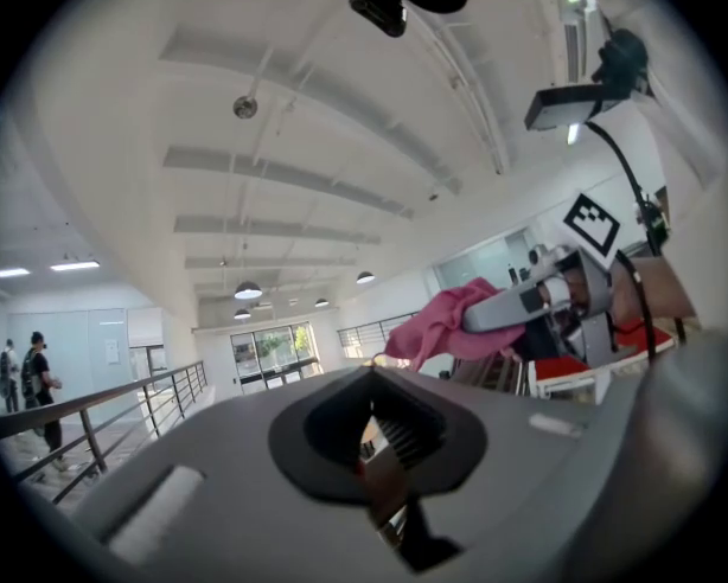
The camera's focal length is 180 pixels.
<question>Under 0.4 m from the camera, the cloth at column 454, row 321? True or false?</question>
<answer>True</answer>
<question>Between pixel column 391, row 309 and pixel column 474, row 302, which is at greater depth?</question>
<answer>pixel column 391, row 309</answer>
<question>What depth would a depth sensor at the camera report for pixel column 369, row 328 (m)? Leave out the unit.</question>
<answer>6.83</answer>
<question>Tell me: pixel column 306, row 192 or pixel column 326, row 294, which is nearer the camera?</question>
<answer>pixel column 306, row 192</answer>
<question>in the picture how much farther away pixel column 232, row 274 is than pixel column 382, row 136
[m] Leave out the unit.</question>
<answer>2.70</answer>
